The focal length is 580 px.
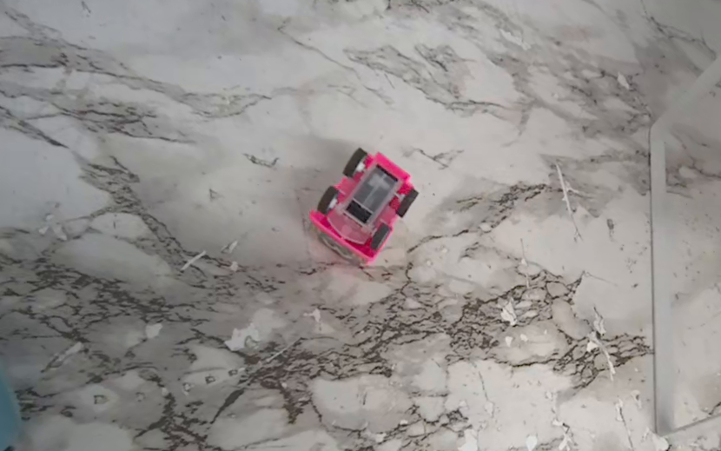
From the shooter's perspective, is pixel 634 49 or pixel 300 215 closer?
pixel 300 215

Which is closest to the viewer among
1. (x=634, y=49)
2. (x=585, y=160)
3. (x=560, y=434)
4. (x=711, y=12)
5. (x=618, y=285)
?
(x=560, y=434)

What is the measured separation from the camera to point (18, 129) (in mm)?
265

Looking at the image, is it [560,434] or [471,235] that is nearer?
[560,434]

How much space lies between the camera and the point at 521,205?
31.1 centimetres

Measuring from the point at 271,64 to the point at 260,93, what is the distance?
1.7 cm

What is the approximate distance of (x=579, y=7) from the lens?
404mm

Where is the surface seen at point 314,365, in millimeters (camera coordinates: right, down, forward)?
(-17, 54, 245)

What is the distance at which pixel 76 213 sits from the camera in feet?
0.834

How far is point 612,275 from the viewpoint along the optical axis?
0.306m

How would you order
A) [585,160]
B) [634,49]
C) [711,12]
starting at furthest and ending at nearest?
[711,12] > [634,49] > [585,160]

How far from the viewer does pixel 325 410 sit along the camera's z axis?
23.7 cm

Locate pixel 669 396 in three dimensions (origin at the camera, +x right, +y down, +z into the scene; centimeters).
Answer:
(16.3, 8.4, 27.6)

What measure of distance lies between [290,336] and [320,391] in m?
0.024

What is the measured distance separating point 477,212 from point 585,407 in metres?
0.108

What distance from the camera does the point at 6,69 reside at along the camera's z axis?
0.902ft

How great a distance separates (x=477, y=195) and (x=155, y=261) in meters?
0.149

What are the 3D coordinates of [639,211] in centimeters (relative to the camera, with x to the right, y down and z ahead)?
(17.0, -1.0, 33.3)

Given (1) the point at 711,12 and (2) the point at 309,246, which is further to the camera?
(1) the point at 711,12

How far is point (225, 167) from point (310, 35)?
0.287 ft

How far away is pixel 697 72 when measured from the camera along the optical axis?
417mm

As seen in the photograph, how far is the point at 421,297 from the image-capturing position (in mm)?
271
